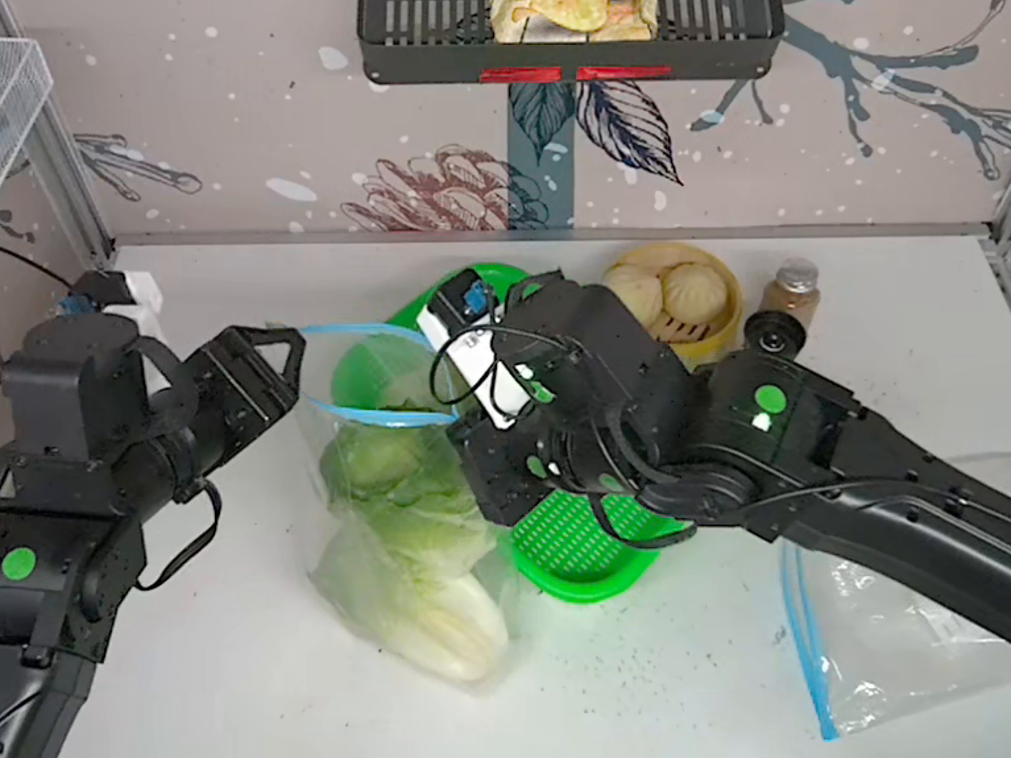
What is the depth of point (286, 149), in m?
1.190
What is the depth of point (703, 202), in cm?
125.4
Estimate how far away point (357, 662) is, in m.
0.893
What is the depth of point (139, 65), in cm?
109.9
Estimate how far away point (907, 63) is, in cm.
113.0
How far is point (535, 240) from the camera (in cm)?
126.7
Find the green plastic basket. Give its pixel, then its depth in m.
(571, 546), 0.954 m
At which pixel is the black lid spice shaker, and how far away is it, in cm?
(769, 332), 98.2 cm
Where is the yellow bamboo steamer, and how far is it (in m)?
(693, 340), 1.097 m
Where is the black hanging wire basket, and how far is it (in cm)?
(425, 7), 96.7 cm
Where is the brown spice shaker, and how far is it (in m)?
(794, 289), 1.042 m
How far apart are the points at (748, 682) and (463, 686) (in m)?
0.259
